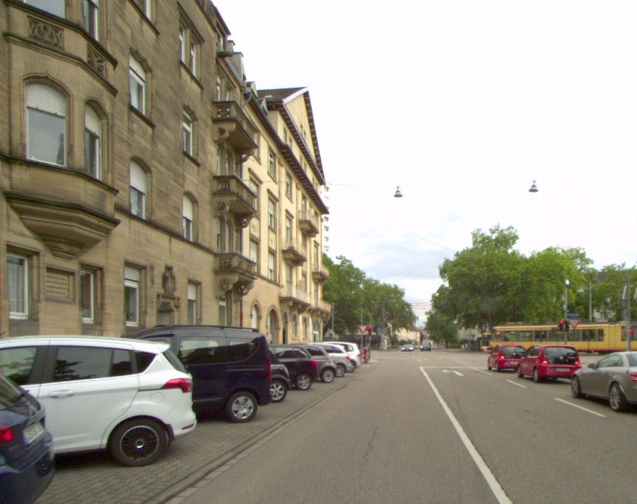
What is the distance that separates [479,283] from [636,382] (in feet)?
206

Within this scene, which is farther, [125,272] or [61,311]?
[125,272]

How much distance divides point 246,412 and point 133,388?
10.4ft

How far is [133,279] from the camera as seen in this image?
53.7ft

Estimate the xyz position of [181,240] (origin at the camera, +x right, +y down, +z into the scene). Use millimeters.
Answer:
(-5311, -308, 19248)

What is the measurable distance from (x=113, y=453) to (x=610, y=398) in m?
9.32

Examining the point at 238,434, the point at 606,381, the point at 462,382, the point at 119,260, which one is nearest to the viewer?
the point at 238,434

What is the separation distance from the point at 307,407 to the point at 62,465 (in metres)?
7.07

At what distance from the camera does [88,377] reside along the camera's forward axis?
5.51 metres

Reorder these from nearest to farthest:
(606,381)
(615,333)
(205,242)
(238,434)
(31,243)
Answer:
(238,434) → (606,381) → (31,243) → (205,242) → (615,333)

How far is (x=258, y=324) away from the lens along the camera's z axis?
28.0 m

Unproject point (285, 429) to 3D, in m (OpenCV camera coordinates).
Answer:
(-0.65, 3.49, 8.47)

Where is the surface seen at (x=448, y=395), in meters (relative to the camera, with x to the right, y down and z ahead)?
(4.11, 4.43, 13.06)

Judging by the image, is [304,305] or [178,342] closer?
[178,342]

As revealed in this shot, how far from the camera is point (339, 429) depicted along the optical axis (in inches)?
329

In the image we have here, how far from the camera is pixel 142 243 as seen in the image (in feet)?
54.9

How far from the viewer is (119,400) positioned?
5.39 metres

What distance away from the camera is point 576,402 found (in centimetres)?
1032

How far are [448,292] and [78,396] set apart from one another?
73.5m

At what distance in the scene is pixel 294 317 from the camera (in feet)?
117

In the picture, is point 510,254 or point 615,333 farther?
point 510,254

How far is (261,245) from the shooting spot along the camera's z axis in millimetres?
29214

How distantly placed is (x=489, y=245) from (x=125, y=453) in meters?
72.7
